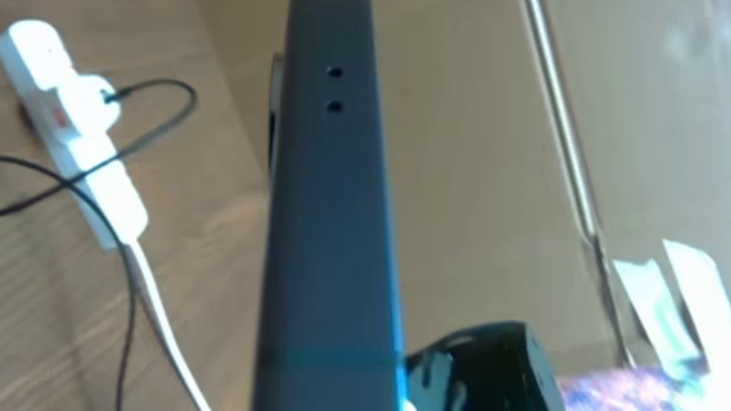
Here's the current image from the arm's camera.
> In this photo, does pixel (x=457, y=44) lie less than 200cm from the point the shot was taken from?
Yep
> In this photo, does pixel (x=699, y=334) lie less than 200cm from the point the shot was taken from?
Yep
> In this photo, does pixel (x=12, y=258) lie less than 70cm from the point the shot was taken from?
Yep
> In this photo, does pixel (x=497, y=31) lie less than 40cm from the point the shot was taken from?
Nope
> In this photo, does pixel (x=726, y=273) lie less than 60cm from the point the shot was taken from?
Nope
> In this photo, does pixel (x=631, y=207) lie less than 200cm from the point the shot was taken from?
Yep
